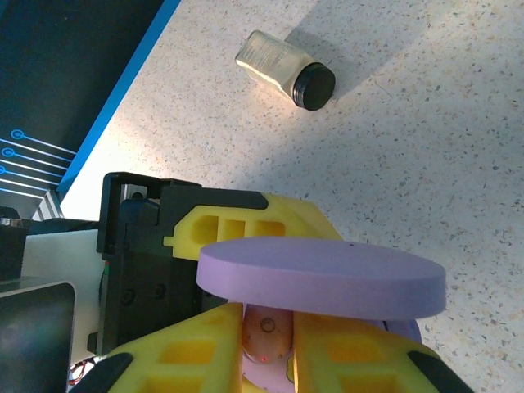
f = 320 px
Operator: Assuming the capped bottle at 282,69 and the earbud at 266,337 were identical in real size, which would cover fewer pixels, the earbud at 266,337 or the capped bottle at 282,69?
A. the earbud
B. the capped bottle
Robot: B
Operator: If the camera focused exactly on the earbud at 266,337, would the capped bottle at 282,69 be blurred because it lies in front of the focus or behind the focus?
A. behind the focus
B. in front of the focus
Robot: A
